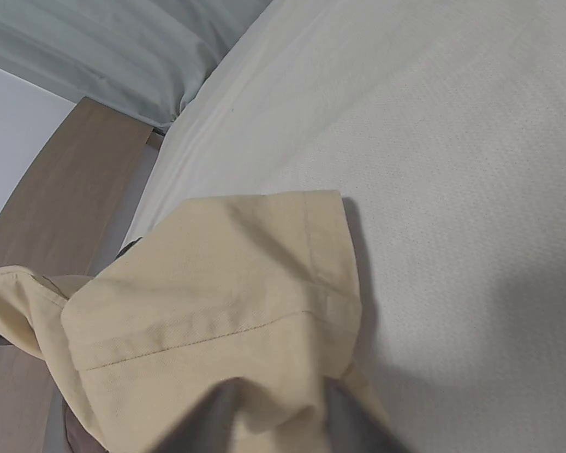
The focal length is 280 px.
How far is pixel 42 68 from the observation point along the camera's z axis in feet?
3.126

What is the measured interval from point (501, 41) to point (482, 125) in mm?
55

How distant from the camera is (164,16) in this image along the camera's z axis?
88.2 centimetres

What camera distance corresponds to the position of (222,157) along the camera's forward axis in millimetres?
393

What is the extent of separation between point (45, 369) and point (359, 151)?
1029 millimetres

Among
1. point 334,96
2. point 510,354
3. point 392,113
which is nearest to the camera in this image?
point 510,354

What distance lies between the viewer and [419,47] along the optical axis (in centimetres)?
15.6

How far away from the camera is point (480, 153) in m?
0.103

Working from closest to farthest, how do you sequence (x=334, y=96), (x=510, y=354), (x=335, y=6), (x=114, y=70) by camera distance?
(x=510, y=354)
(x=334, y=96)
(x=335, y=6)
(x=114, y=70)

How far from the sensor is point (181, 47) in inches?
39.38

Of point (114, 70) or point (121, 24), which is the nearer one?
point (121, 24)

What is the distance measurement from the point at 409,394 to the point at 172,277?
4.10 inches

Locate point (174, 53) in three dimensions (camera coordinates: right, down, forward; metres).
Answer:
(-0.449, -0.723, 1.027)

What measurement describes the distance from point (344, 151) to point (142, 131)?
1.366 m

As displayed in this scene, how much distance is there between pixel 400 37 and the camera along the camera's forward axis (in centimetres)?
17.7

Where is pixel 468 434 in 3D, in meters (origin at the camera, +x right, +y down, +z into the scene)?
(0.061, 0.067, 0.069)

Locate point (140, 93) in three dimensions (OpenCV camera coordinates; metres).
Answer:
(-0.662, -0.625, 1.165)

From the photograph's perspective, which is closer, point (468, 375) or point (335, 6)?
point (468, 375)

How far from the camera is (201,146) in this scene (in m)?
0.542

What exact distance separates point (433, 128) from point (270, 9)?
0.885 m

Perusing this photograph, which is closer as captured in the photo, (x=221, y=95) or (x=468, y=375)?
(x=468, y=375)

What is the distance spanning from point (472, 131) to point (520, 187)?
0.036 m

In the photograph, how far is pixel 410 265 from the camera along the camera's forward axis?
0.113 meters
